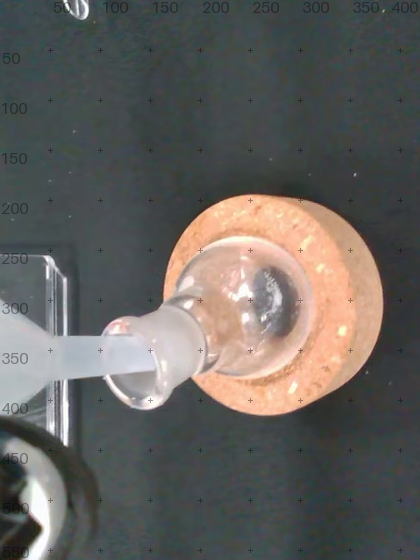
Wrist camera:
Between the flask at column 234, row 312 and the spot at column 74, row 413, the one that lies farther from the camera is the spot at column 74, row 413.
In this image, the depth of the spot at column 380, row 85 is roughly 224 millimetres.
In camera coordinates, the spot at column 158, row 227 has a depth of 286 millimetres.
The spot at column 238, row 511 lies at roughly 270 millimetres from the camera.
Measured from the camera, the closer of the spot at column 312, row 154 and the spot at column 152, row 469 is the spot at column 312, row 154.
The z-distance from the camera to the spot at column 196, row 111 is 270 millimetres.
